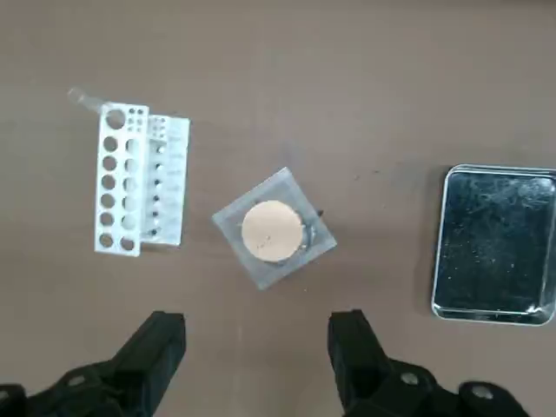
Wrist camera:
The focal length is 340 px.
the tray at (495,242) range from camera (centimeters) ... 57
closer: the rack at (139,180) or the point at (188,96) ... rack at (139,180)
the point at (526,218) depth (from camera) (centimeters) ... 56
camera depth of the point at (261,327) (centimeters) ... 61
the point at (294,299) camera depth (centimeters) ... 60
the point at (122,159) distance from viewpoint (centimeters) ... 49
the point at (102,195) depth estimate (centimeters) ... 50
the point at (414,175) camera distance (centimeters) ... 56
